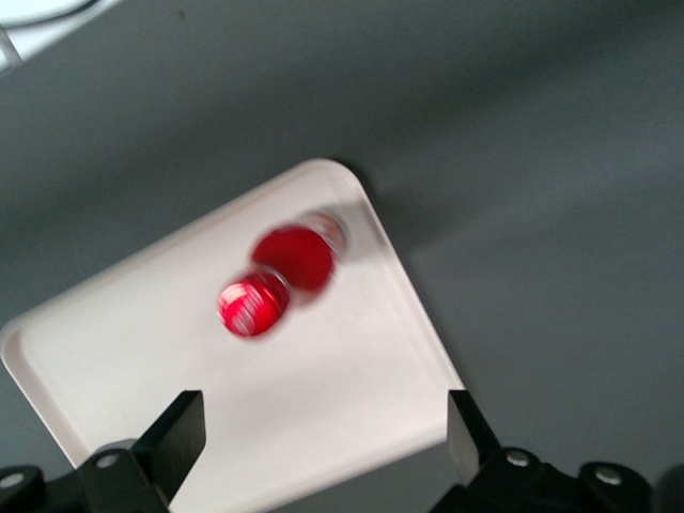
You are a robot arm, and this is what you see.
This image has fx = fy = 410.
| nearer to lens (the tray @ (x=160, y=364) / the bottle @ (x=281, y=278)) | the bottle |
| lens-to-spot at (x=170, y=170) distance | 33.9 centimeters |
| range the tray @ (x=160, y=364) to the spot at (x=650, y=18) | 48.4 centimeters |
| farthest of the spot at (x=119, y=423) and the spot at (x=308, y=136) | the spot at (x=119, y=423) |
